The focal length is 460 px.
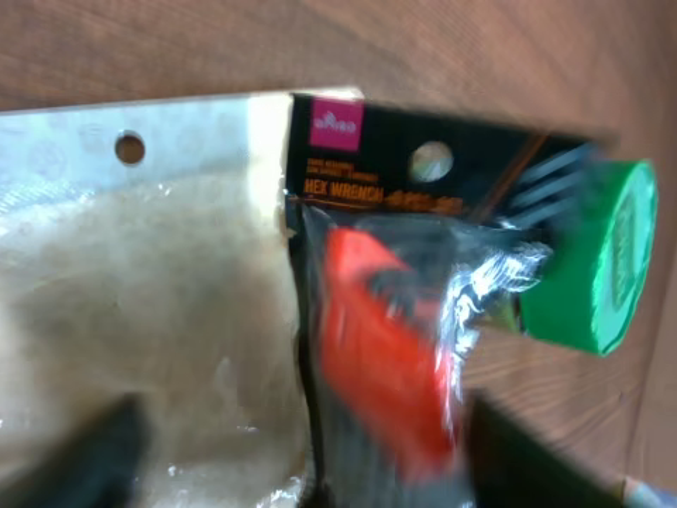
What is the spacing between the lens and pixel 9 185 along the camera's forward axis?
95mm

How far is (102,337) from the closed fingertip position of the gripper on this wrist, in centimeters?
5.9

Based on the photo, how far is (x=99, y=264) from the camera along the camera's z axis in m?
0.112

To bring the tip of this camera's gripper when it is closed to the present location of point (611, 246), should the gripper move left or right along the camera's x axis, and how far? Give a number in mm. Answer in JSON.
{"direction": "right", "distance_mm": 91}

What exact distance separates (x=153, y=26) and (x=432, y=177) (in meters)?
0.084

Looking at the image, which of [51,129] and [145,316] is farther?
[145,316]

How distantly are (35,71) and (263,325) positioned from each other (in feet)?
0.309

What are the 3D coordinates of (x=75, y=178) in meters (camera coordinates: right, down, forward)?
(-0.063, -0.018, 0.105)

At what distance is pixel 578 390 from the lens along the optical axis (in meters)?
0.488

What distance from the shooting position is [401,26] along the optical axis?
18.5 centimetres

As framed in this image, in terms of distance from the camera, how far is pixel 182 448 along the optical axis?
0.453 feet

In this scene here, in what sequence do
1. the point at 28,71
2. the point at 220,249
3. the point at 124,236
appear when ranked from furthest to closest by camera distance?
1. the point at 220,249
2. the point at 124,236
3. the point at 28,71

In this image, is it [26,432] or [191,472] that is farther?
[191,472]

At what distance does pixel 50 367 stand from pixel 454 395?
0.095 m

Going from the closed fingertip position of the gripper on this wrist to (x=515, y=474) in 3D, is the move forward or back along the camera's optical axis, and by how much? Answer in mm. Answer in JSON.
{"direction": "back", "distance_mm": 23}

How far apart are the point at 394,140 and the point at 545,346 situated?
31.1 centimetres

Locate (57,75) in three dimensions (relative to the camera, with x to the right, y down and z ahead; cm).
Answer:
(-6.4, -4.1, 9.9)

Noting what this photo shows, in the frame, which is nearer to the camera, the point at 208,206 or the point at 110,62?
the point at 110,62

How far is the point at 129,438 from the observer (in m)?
0.082

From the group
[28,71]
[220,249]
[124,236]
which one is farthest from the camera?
[220,249]

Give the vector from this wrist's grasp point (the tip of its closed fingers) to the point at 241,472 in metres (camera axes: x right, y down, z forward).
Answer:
(-0.026, 0.042, 0.062)

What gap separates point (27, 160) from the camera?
9.7cm

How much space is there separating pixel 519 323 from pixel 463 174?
6.6cm

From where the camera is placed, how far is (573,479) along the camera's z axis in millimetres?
63

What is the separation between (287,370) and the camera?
16.1 cm

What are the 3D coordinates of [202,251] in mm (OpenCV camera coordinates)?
(-40, -1, 132)

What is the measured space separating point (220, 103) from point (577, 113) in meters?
0.309
